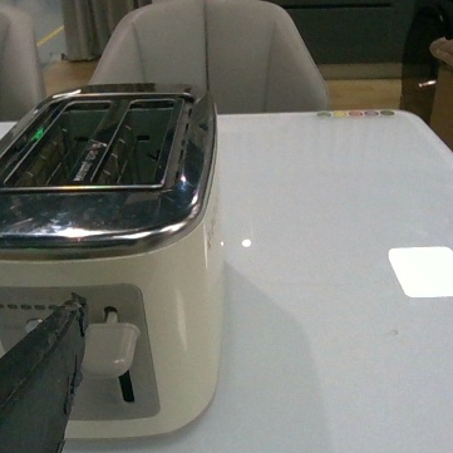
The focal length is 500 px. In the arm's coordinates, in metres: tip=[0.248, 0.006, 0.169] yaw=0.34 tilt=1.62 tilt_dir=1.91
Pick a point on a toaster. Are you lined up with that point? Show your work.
Toaster: pixel (90, 260)
Spot straight below the gripper: below the image
Error right in the image ≈ -0.079 m
Error up in the image ≈ 0.124 m
Image right, in the arm's axes = (cos(yaw), sin(yaw)) = (cos(0.34), sin(0.34)) = (0.943, 0.333)
Image up, in the arm's axes = (-sin(yaw), cos(yaw)) = (-0.333, 0.943)
Move = error right × image right + error up × image up = -0.079 × (0.943, 0.333) + 0.124 × (-0.333, 0.943) = (-0.116, 0.091) m
New position = tip + move = (0.248, 0.006) + (-0.116, 0.091) = (0.132, 0.097) m
Length of the move = √((-0.116)² + 0.091²) = 0.147 m
Lined up (within 0.02 m)? 0.147 ≥ 0.02, so no
